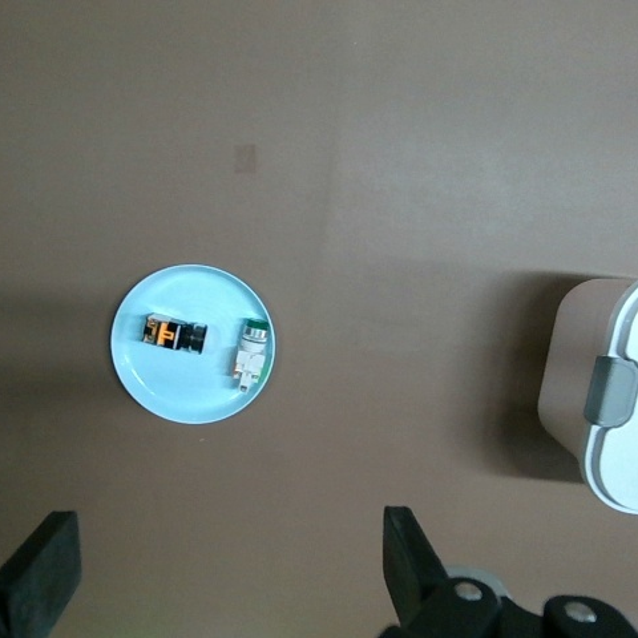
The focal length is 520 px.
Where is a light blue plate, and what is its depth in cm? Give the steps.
Location: (185, 386)
Edge pixels: (110, 344), (274, 344)
Size in pixels = 274 − 110 = 164 px
Physical size ≈ 18.6 cm
Depth = focal length × physical size ÷ size in pixels = 520 × 18.6 ÷ 164 = 59.0 cm
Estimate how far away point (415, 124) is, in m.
0.563
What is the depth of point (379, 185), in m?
0.574
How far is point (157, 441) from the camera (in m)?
0.621
